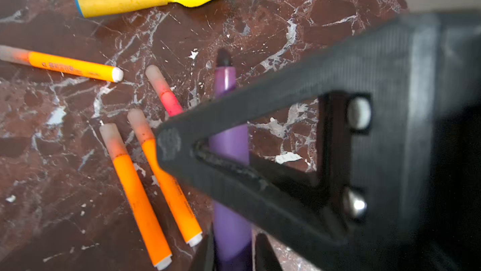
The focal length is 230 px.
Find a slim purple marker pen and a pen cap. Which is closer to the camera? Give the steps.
Slim purple marker pen: pixel (233, 229), depth ~ 8.0 cm
Pen cap: pixel (136, 117), depth ~ 22.8 cm
Depths: 8.0 < 22.8
Closer: slim purple marker pen
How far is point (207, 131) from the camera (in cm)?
7.2
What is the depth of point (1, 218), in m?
0.198
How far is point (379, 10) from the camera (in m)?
0.332
